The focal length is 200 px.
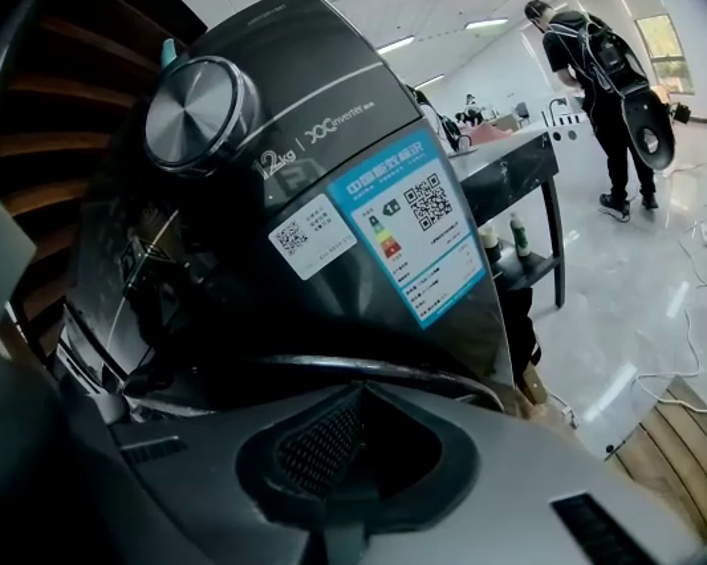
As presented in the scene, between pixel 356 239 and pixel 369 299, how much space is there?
0.140ft

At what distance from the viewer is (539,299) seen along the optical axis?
0.887m

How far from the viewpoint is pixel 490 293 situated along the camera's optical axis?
0.479ft

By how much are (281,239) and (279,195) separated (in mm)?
25

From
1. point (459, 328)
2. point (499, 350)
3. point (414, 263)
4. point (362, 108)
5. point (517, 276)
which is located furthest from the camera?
point (517, 276)

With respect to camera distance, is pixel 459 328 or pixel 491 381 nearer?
pixel 459 328

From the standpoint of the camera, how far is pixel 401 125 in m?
0.094

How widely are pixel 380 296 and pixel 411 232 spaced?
46 millimetres

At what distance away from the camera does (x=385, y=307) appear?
5.31 inches

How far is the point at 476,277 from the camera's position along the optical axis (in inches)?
5.36

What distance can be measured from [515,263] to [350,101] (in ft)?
3.262

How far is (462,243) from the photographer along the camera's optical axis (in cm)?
12.4

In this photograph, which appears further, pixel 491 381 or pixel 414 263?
pixel 491 381

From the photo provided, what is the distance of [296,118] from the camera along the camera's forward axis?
0.281 ft

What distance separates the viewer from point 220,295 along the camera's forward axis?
125 mm

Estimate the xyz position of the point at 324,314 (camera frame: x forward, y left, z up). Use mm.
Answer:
(129, 19, -21)

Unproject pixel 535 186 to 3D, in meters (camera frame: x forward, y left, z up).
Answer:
(0.469, -0.579, 0.315)

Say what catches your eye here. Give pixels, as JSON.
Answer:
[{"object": "chrome-rimmed dark round door", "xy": [373, 368]}]
